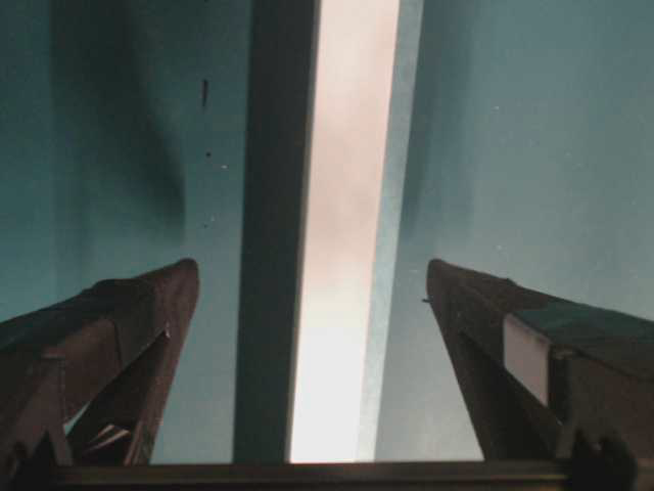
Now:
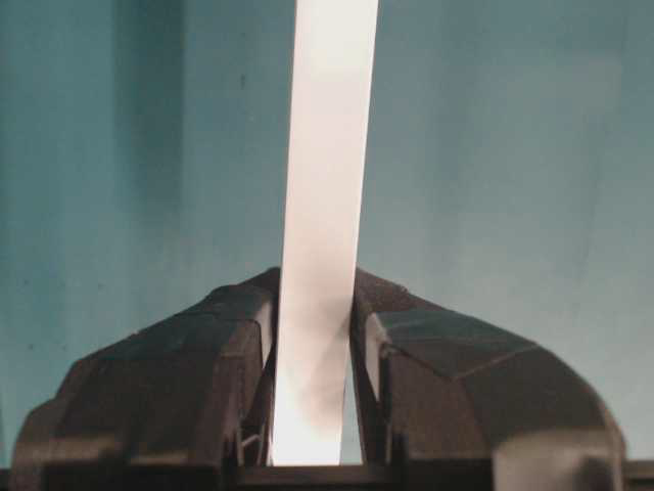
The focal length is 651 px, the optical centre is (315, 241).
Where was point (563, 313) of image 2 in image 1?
out of view
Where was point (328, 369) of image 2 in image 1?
moved
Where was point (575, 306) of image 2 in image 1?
out of view
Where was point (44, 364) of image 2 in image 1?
out of view
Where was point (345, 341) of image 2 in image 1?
moved
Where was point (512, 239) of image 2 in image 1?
out of view
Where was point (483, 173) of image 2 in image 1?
out of view
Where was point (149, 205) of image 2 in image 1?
out of view
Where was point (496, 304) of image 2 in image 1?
out of view
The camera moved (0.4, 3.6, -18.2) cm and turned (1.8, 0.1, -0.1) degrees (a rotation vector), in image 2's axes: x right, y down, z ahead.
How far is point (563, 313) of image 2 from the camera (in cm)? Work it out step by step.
Match in image 1: out of view, so can't triangulate
Depth by eye ≈ 35.5 cm
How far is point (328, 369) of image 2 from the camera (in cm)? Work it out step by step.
Match in image 1: it moved, so can't triangulate
Depth by eye ≈ 13.7 cm
